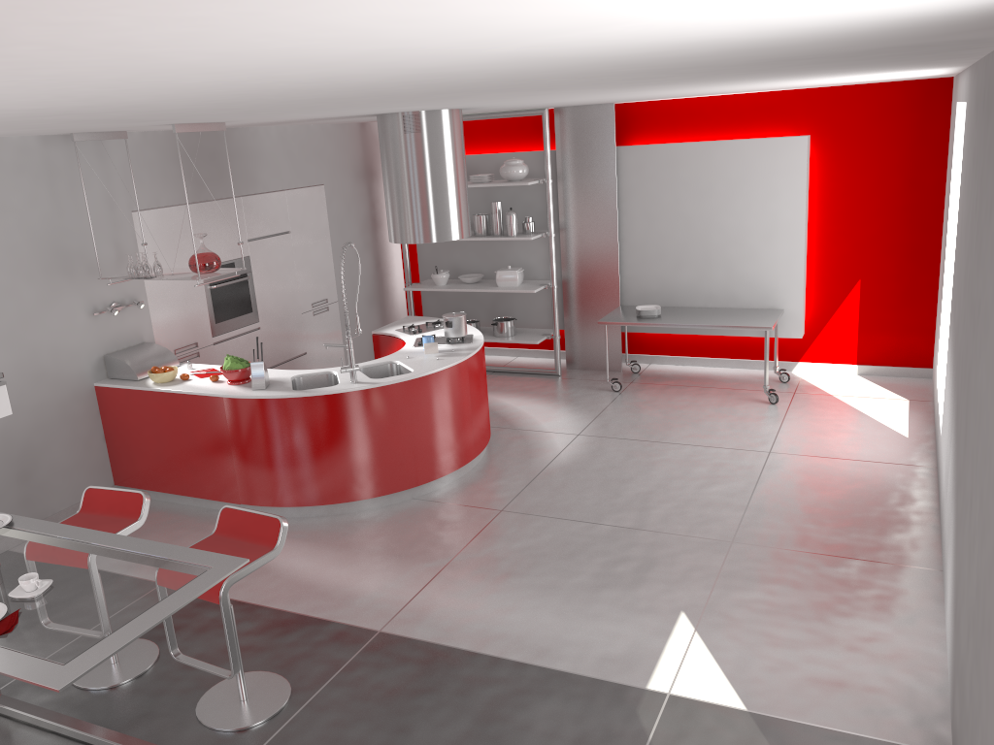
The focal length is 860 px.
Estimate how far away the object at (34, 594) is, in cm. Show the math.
Edge pixels: (7, 595), (52, 585)
Physical size ≈ 15.7 cm
Apparent size = √((52 − 7)² + (595 − 585)²) = 46 px
Depth = focal length × physical size ÷ apparent size = 860 × 15.7 ÷ 46 = 293.5 cm
